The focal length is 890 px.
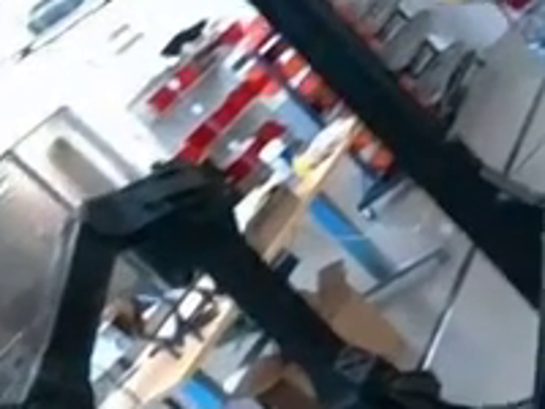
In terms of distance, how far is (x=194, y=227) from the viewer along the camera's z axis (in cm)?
80.5

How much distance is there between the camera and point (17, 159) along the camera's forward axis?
436.9 centimetres

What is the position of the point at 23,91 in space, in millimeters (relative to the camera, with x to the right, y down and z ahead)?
(-1099, -501, 4430)

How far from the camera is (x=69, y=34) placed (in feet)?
14.910

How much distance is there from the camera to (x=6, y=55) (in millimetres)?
4440

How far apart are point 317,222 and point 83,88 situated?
140.4 cm

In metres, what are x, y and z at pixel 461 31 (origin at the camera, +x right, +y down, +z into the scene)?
(1.171, -1.061, 5.415)

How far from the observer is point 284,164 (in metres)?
3.753

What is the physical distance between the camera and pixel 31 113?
14.526 ft

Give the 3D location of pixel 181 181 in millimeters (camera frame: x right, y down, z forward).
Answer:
(-73, -18, 792)

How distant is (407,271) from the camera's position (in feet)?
12.632

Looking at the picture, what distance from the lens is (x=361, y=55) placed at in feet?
2.080

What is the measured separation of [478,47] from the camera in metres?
5.459
